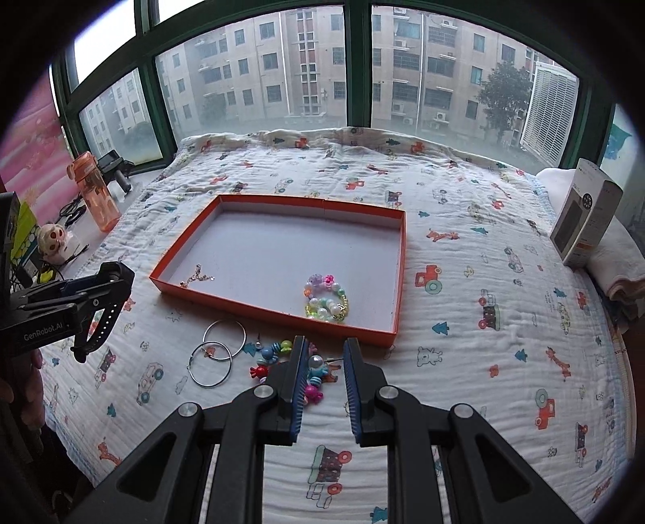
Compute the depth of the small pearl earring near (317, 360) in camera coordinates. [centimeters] Roughly 21.9 cm from the viewpoint.
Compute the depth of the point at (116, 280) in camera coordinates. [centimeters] Roughly 15.8 cm from the viewpoint.
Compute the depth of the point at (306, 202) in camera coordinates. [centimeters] Roughly 35.7 cm from the viewpoint.
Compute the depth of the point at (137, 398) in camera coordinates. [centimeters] Roughly 19.1 cm from the viewpoint.
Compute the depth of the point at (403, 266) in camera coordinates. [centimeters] Roughly 26.1 cm from the viewpoint.
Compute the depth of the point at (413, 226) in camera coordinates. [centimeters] Roughly 34.8 cm from the viewpoint.
